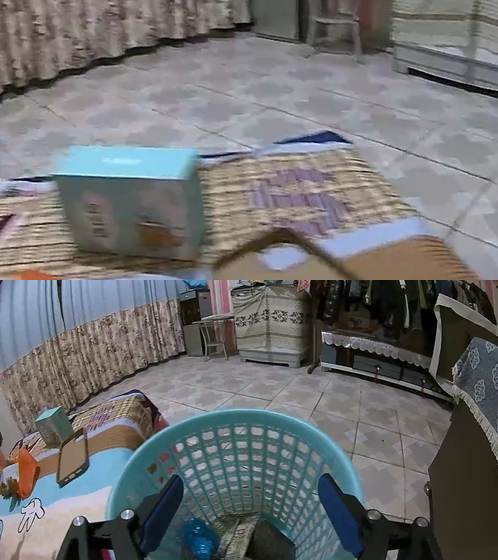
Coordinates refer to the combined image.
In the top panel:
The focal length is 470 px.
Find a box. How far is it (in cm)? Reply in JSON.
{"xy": [130, 208], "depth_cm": 31.3}
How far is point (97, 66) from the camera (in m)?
2.465
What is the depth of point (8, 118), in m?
1.849
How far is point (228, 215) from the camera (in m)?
0.378
